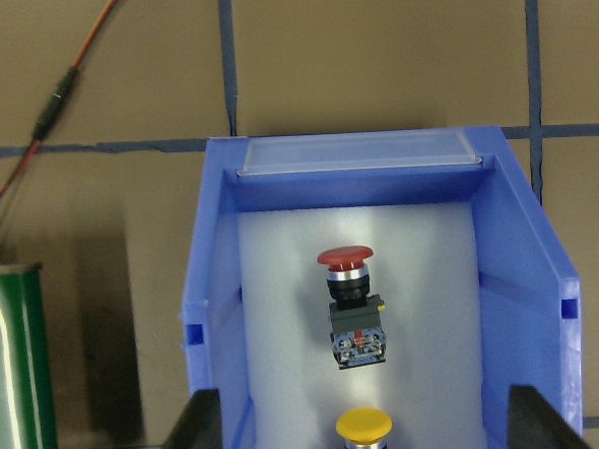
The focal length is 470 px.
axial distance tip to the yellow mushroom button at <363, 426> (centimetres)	16.1
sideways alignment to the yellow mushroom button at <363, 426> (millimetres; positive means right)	+14
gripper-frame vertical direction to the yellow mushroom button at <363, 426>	down
